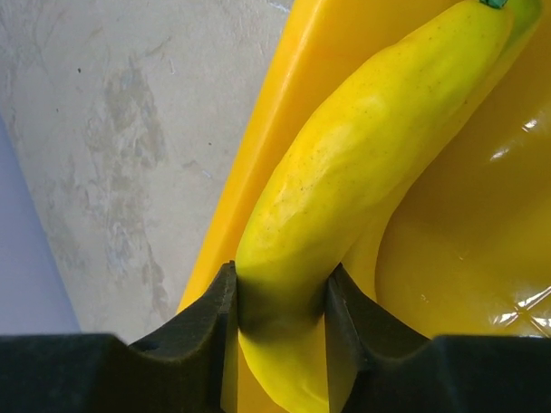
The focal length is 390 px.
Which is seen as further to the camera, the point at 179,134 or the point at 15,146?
the point at 15,146

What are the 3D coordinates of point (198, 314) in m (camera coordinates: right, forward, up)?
(-0.019, 0.096, -0.026)

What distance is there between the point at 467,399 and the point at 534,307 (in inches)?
4.98

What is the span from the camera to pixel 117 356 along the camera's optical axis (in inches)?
1.61

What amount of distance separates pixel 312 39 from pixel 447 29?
0.035 m

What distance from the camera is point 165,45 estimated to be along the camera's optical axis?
26.1 centimetres

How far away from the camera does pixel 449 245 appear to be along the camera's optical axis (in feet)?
0.508

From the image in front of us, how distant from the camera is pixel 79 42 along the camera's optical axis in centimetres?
34.7

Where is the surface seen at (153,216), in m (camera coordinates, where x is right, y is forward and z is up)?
(-0.100, 0.329, -0.009)

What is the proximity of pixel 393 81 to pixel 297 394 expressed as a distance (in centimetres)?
10.2

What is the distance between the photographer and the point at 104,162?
0.369 m

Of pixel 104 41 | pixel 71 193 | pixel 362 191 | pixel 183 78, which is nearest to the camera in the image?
pixel 362 191

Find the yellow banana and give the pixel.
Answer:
(361, 160)

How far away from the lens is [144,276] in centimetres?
37.0

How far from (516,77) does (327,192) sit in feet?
0.261

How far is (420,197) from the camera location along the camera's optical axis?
0.522ft

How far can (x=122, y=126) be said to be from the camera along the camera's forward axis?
328 mm

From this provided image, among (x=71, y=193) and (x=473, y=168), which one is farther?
(x=71, y=193)
